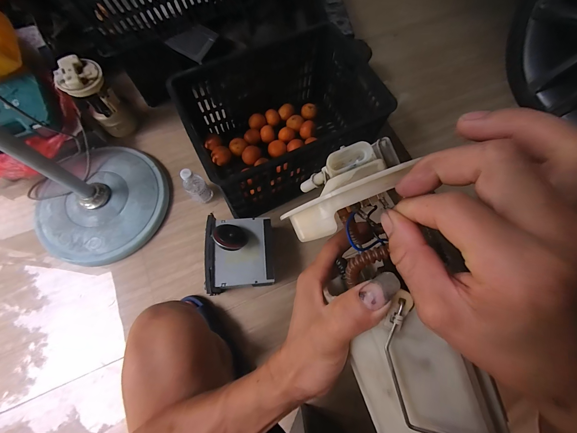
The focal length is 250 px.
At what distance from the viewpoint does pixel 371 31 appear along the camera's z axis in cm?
105.9

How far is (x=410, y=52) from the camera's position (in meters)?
1.04

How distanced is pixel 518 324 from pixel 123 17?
0.94 metres

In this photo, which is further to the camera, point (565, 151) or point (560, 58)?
point (560, 58)

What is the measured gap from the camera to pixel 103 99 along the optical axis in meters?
0.76

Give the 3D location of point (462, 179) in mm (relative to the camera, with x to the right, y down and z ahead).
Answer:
(88, -18, 128)

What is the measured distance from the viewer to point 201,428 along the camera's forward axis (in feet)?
0.70

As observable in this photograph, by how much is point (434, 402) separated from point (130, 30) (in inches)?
38.18

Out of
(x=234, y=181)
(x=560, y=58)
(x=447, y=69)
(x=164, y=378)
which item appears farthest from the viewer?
(x=447, y=69)

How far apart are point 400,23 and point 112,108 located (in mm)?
1114

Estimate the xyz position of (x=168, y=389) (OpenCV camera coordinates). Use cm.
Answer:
(-12.2, 17.6, 25.8)

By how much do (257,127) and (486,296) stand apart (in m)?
0.83

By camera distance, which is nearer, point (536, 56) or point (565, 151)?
point (565, 151)

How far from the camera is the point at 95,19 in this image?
641mm

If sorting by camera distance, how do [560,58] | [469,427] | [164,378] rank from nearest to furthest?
[469,427] → [164,378] → [560,58]

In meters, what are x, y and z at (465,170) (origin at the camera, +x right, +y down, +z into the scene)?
(0.087, -0.023, 0.125)

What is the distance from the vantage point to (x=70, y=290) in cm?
73.0

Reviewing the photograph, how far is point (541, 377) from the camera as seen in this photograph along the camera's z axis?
116 millimetres

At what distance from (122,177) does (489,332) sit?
0.92 meters

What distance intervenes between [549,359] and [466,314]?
0.108 feet

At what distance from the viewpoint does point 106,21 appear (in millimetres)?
656

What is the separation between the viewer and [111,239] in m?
0.74
